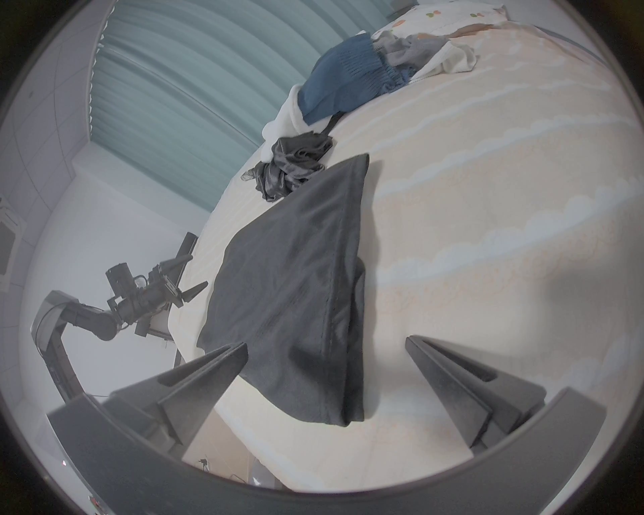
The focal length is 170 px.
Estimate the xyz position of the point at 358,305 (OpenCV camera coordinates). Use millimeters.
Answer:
(23, 30, 106)

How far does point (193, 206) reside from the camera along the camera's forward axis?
7.580 feet

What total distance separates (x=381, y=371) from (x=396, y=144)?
0.20 metres

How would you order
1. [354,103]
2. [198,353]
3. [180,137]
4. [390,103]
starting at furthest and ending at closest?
[180,137]
[198,353]
[354,103]
[390,103]

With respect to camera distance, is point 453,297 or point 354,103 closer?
point 453,297

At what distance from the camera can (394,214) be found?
12.5 centimetres

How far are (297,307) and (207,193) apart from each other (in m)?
2.73

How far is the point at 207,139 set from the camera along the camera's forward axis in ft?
4.61

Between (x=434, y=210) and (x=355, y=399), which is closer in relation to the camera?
(x=355, y=399)

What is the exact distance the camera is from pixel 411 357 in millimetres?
78

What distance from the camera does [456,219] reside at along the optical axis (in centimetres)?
9.0

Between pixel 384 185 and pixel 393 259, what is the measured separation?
0.246ft

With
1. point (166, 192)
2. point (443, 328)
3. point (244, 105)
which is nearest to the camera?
point (443, 328)

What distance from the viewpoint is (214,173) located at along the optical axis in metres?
1.83

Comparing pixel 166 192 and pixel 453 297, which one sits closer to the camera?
pixel 453 297

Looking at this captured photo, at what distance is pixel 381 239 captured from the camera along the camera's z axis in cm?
12.5

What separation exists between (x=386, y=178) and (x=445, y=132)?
0.07 m

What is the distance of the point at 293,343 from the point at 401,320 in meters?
0.07

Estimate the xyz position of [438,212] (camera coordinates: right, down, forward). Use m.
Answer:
(0.077, -0.030, 0.101)

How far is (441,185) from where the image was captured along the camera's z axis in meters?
0.10

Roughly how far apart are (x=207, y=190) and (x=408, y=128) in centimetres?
267.4

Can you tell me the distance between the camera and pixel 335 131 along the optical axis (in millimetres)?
282

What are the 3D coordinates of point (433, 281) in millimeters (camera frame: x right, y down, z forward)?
(63, 13, 87)
